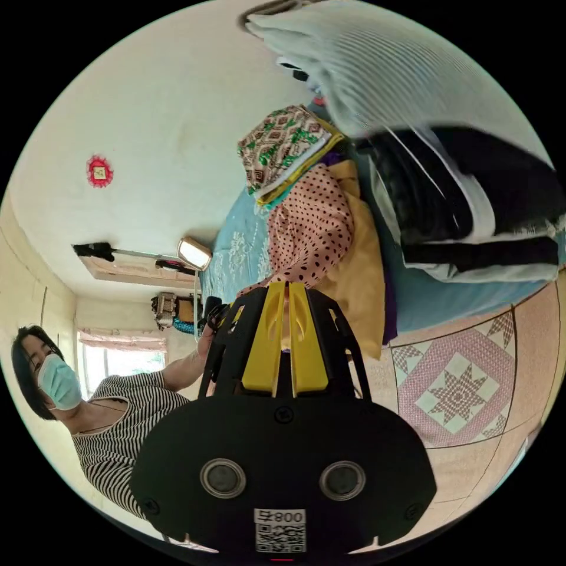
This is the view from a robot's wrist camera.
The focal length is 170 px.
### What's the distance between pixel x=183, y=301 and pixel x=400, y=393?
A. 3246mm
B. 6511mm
A

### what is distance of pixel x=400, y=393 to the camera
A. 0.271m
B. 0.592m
B

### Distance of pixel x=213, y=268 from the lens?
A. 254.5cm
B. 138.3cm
B

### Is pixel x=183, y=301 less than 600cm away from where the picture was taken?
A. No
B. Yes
B

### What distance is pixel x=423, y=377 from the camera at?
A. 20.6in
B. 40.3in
A

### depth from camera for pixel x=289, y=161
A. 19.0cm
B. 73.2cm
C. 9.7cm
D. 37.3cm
D

